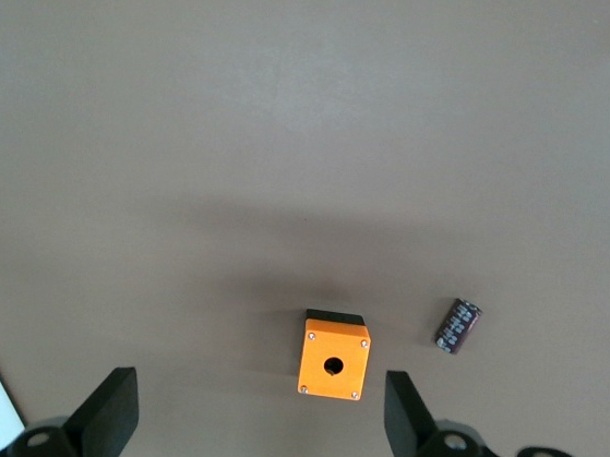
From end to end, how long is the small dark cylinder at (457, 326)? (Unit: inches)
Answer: 2.6 in.
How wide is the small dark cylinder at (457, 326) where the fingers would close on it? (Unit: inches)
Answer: 1.2 in.
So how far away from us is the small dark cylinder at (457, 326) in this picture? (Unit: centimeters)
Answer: 49.8 cm.
